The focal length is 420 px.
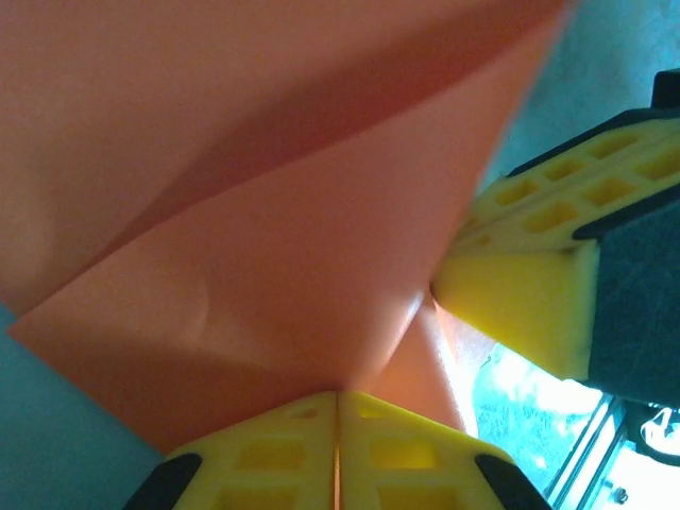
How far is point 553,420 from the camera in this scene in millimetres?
180

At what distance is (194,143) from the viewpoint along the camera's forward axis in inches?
2.79

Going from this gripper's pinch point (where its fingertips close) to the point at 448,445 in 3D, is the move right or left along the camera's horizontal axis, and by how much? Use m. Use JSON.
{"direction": "right", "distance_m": 0.018}

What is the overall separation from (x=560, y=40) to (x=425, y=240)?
3.65 inches

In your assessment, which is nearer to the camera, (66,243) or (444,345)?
(66,243)

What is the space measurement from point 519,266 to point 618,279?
0.02 m

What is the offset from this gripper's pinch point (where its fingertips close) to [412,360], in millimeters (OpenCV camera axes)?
(21, -7, 20)

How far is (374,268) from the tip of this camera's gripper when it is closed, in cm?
3.3

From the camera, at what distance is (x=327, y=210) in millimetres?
86

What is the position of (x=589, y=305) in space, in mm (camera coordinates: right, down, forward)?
(49, 9, 80)

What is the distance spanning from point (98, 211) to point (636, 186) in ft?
0.33

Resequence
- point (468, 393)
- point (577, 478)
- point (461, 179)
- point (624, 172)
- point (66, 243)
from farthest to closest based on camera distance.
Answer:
point (577, 478), point (468, 393), point (461, 179), point (624, 172), point (66, 243)

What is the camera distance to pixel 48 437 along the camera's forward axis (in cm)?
6.1

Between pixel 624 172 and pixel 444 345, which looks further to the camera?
pixel 444 345

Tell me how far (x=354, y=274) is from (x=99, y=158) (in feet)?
0.17

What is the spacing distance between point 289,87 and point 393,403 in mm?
83

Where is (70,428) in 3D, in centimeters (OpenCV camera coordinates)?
(-4.0, 2.6, 6.3)

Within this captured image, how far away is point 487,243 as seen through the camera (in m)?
0.10

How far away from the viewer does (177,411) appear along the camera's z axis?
0.241 feet

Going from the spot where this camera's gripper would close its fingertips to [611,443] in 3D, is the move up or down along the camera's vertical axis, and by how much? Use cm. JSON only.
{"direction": "down", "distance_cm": 7.3}

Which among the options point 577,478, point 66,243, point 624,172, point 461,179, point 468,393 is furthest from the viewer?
point 577,478

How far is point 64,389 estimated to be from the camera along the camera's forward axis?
6.2 cm

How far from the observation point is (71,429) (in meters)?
0.06

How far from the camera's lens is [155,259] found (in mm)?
68

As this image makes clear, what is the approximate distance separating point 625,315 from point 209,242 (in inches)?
3.12

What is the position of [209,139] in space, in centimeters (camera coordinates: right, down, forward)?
(-2.1, -2.1, 7.2)

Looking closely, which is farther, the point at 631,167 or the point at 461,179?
the point at 461,179
